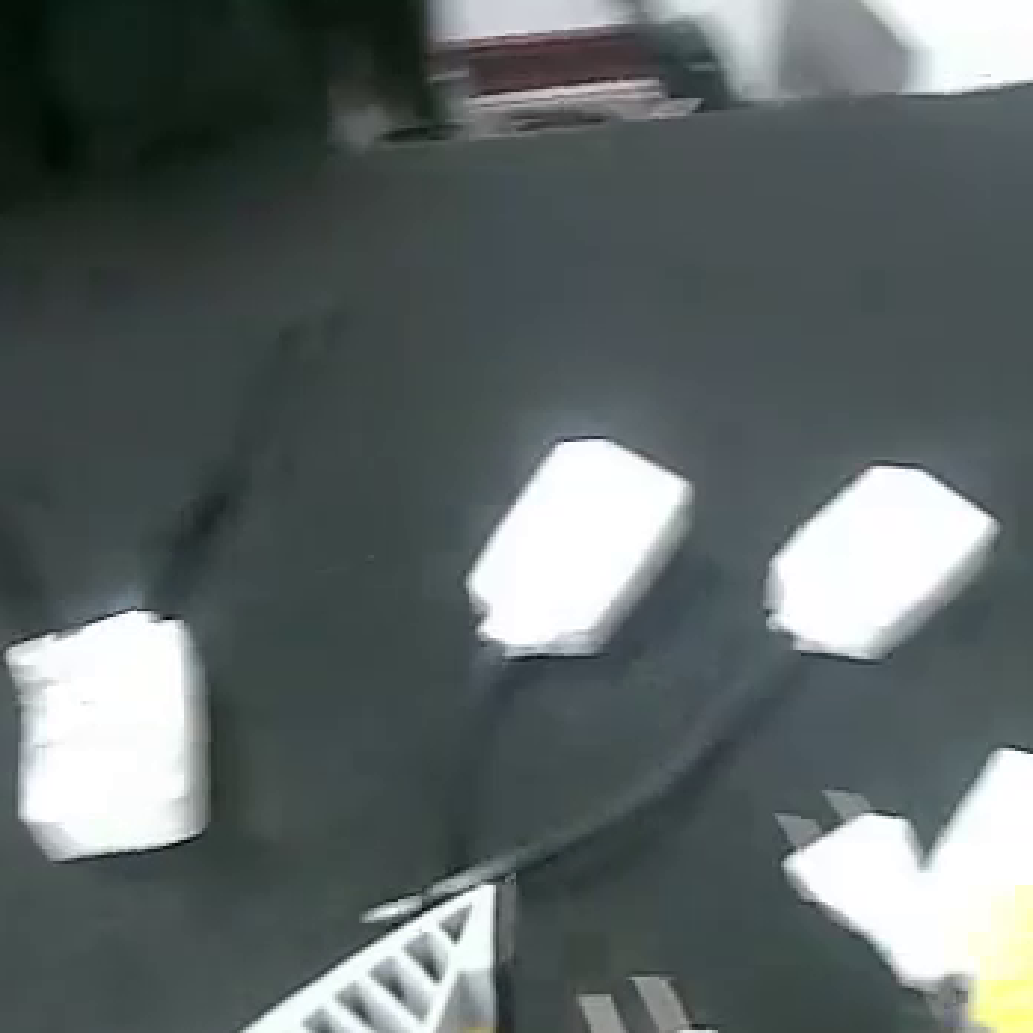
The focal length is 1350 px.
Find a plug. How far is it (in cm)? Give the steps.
Position in the image: (601, 515)
Edge pixels: (505, 654), (643, 457)
Span in pixels = √((643 − 505)² + (654 − 457)²) = 241 px
Physical span ≈ 6.0 cm
Distance = focal length × physical span / span in pixels = 1350 × 6.0 / 241 = 33.6 cm
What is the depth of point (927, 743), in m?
0.319
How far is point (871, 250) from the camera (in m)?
0.422
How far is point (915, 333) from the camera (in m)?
0.401
